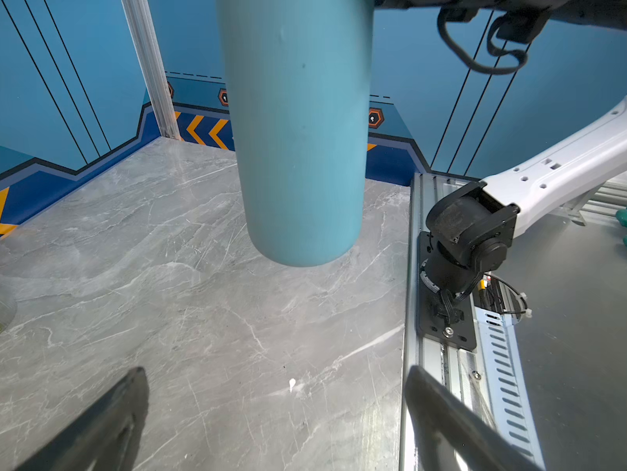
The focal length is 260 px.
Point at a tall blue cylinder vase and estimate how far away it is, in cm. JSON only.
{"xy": [296, 46], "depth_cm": 11.7}
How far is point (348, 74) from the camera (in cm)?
12.9
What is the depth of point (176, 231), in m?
0.502
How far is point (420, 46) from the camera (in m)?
0.502
